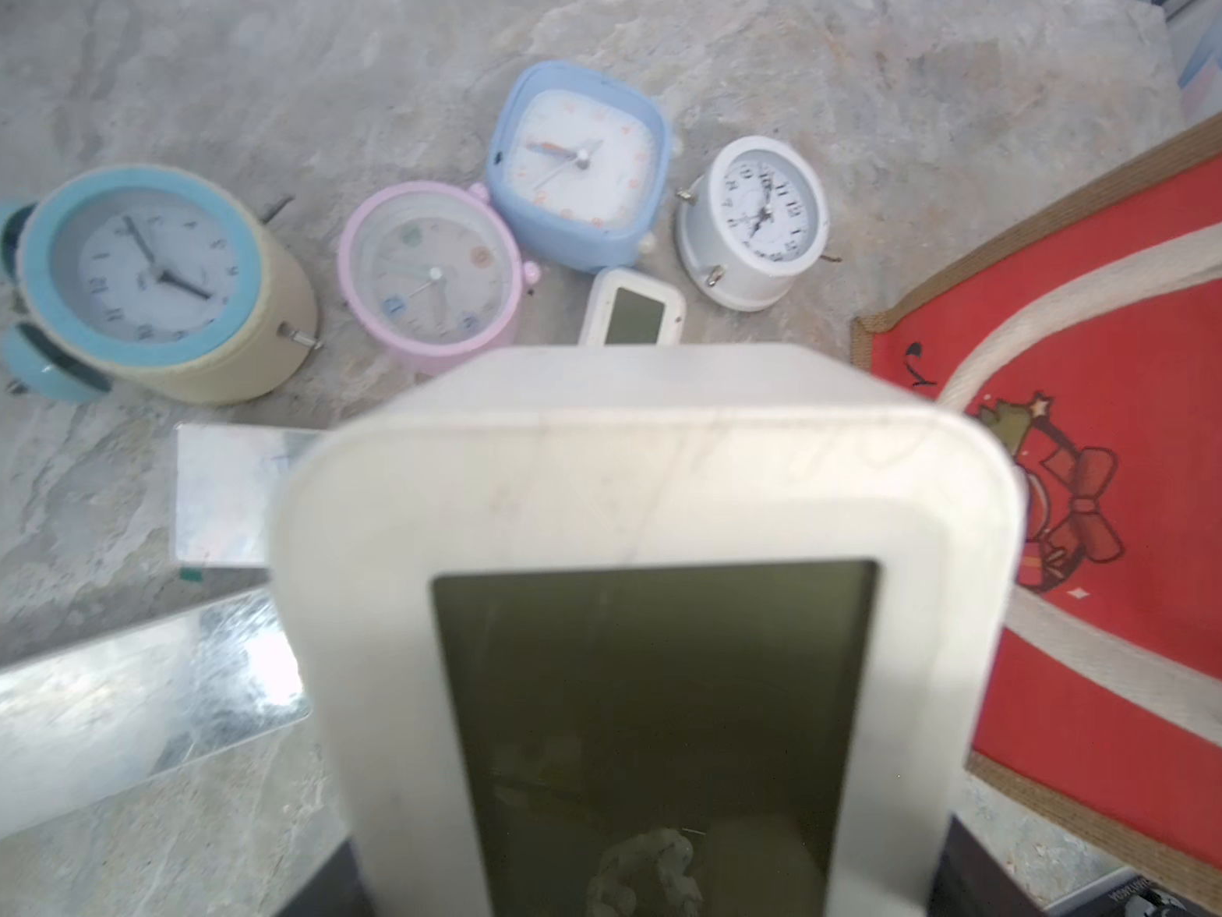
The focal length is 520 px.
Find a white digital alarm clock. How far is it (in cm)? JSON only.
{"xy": [581, 493], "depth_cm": 4.7}
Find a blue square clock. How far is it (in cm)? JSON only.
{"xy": [581, 145], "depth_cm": 28.7}
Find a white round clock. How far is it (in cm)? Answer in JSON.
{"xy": [753, 210], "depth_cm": 31.2}
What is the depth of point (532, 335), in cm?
30.1
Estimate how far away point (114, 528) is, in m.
0.234
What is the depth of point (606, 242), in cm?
27.4
